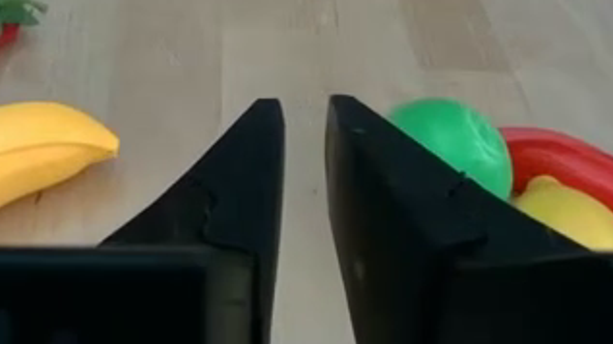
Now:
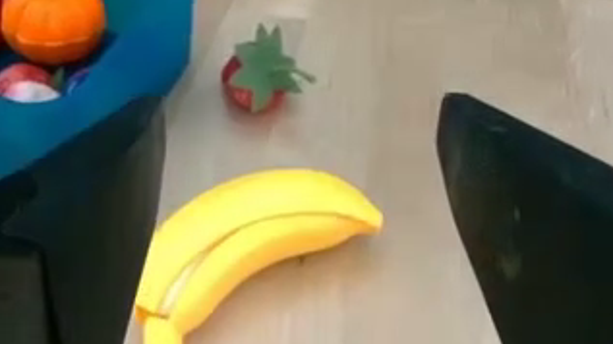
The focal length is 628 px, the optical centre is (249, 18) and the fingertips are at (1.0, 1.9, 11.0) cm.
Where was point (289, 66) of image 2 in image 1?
out of view
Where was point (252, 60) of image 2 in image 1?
out of view
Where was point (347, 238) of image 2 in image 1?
[84, 167]
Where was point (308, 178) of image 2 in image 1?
[42, 111]
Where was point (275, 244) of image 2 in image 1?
[7, 181]
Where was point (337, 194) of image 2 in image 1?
[73, 124]
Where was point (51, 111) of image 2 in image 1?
out of view
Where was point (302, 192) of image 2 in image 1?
[35, 125]
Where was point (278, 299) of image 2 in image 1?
[15, 237]
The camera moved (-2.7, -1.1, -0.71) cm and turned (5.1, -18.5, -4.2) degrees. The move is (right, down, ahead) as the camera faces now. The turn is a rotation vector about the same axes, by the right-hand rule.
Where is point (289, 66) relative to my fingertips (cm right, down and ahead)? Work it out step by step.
Same point in image 1: out of view, so can't triangulate
Depth ~ 29.1 cm
Right of the camera = (x - centre x) * depth / focal length = (289 - 249) * 29.1 / 628 = 1.9 cm
Down from the camera = (y - centre y) * depth / focal length = (66 - 18) * 29.1 / 628 = 2.2 cm
Offset = (right, down, depth) - fingertips = (1.9, 2.2, 29.1) - (1.0, 1.9, 11.0) = (0.9, 0.3, 18.1) cm
Between the fingers? no
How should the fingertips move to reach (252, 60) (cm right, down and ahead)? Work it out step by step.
Same point in image 1: out of view, so can't triangulate
Depth ~ 28.5 cm
Right of the camera = (x - centre x) * depth / focal length = (252 - 249) * 28.5 / 628 = 0.1 cm
Down from the camera = (y - centre y) * depth / focal length = (60 - 18) * 28.5 / 628 = 1.9 cm
Offset = (right, down, depth) - fingertips = (0.1, 1.9, 28.5) - (1.0, 1.9, 11.0) = (-0.9, 0.0, 17.5) cm
Between the fingers? no
